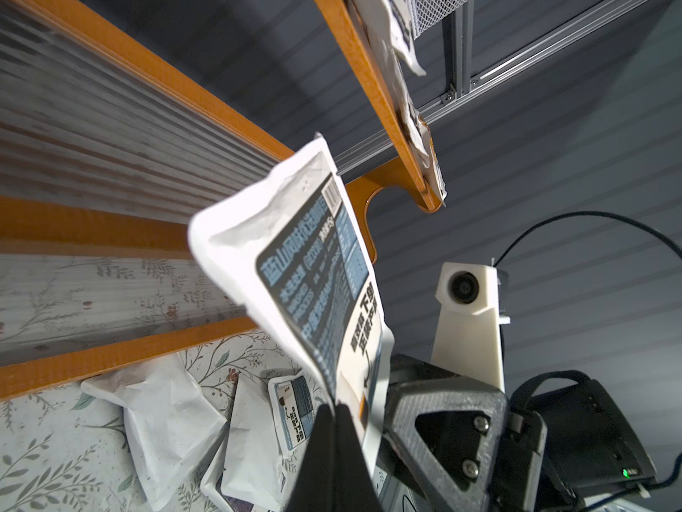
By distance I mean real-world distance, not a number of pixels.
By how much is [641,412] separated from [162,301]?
33.73 inches

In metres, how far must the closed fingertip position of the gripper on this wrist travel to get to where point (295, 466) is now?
0.382

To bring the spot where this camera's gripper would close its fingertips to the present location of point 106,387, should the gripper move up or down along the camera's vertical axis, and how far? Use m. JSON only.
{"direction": "down", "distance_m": 0.050}

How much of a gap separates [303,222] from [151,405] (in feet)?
0.841

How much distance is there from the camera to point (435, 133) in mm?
750

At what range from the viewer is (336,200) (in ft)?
0.400

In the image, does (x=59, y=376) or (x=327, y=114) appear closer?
(x=59, y=376)

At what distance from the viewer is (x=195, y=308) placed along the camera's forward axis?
346 millimetres

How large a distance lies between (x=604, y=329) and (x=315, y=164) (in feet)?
2.473

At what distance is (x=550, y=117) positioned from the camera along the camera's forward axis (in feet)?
2.162

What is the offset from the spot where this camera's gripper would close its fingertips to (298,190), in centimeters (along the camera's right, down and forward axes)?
(-1.2, -7.2, 0.4)

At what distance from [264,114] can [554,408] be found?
60.5 cm

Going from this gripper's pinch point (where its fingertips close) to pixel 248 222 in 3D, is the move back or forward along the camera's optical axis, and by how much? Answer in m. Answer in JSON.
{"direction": "back", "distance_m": 0.019}

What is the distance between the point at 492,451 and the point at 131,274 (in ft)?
1.102

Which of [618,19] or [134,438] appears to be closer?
[134,438]

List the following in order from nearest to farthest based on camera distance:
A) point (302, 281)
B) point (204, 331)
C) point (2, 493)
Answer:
point (302, 281)
point (2, 493)
point (204, 331)

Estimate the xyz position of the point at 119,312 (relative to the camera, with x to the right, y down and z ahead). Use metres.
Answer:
(-0.214, 0.051, 0.269)

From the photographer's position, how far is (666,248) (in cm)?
57.5

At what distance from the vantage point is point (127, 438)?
9.15 inches

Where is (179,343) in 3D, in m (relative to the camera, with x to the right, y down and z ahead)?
(-0.166, 0.083, 0.288)

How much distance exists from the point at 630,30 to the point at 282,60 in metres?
0.722

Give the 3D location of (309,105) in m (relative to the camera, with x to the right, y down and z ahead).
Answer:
(-0.067, -0.295, 0.599)

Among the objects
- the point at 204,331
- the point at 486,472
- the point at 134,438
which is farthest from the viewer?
the point at 204,331

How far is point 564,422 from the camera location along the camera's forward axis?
0.700 ft

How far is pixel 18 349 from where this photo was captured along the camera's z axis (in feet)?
0.657

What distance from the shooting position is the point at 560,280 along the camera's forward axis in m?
0.634

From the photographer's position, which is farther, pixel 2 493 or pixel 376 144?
pixel 376 144
